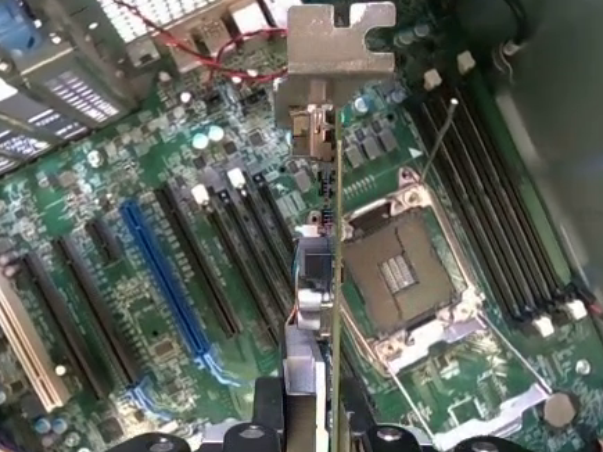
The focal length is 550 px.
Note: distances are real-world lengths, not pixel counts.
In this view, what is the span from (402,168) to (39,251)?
0.204m

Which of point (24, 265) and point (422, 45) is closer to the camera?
point (24, 265)

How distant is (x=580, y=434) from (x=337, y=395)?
25.2cm

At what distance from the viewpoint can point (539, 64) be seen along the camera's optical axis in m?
0.266

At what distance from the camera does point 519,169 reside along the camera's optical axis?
31.5 centimetres

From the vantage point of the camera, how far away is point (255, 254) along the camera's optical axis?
294 mm

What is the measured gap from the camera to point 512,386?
1.035 ft

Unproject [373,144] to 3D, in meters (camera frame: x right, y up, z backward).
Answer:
(0.038, 0.043, -0.299)

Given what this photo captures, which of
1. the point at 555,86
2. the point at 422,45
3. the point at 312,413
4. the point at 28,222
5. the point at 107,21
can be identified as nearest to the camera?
the point at 312,413

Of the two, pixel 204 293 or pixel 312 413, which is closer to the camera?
pixel 312 413

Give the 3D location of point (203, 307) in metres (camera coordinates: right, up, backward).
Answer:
(-0.054, -0.045, -0.296)

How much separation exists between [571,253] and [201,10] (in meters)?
0.235

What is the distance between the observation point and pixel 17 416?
10.89 inches

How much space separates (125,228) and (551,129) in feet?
0.740

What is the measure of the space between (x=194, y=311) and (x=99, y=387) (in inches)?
2.57

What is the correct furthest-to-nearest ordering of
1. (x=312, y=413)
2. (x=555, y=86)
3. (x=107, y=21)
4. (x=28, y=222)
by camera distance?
(x=28, y=222)
(x=555, y=86)
(x=107, y=21)
(x=312, y=413)

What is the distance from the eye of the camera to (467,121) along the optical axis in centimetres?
30.9

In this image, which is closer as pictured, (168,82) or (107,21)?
(107,21)

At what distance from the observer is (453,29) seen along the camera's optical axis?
1.013 feet

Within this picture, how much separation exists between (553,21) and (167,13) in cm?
16.8

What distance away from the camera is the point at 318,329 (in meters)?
0.152

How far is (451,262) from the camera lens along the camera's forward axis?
1.021ft

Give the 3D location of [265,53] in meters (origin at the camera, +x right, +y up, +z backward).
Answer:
(-0.020, 0.093, -0.296)
